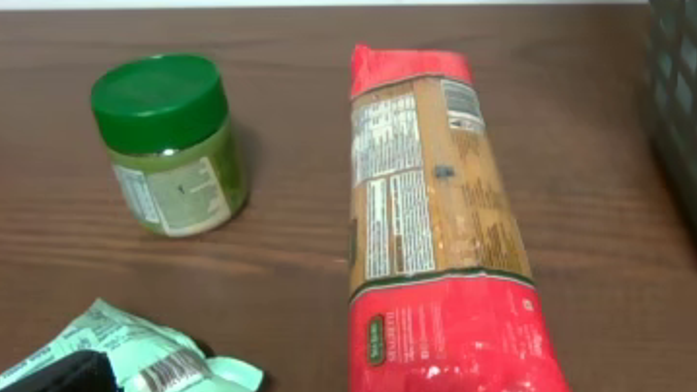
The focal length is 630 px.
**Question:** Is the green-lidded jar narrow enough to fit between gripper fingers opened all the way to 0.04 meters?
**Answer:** no

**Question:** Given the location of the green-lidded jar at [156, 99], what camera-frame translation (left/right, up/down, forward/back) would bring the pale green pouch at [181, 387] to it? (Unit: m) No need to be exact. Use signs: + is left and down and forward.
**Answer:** [0.04, -0.12, 0.08]

